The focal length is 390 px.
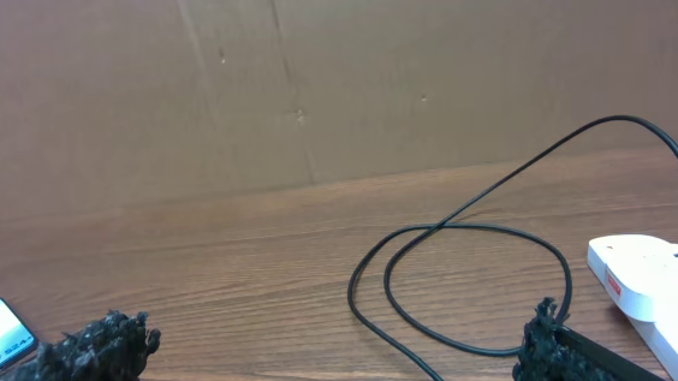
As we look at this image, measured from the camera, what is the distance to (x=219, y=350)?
35.7 centimetres

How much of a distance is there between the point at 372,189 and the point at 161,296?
0.32m

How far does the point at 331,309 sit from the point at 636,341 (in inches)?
9.64

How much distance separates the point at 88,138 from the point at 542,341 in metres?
0.80

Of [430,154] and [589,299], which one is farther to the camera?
[430,154]

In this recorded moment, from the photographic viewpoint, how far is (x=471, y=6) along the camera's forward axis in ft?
1.72

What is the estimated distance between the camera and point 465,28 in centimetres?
53.6

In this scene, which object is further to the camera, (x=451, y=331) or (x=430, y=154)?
(x=430, y=154)

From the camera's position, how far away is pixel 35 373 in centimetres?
6.1

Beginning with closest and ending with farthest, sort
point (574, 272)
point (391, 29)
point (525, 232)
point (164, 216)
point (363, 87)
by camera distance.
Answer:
point (574, 272)
point (525, 232)
point (391, 29)
point (363, 87)
point (164, 216)

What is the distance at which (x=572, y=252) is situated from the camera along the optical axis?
0.38m

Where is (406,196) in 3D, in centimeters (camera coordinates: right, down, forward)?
(9.7, 0.9, 55.7)

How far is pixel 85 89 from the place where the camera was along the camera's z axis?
66.2 cm

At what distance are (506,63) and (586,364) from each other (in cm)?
55.2

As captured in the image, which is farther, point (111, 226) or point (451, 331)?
point (111, 226)

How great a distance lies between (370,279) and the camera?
40.8 cm

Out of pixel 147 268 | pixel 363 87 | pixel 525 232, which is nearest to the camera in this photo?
pixel 525 232

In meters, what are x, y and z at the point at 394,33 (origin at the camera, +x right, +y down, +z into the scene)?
(0.079, -0.223, 0.552)

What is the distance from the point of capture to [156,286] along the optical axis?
0.47m

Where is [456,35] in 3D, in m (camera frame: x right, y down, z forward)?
(0.163, -0.216, 0.542)

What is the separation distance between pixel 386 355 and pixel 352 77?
408 millimetres

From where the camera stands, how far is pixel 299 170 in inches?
26.11

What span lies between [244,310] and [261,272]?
64 mm
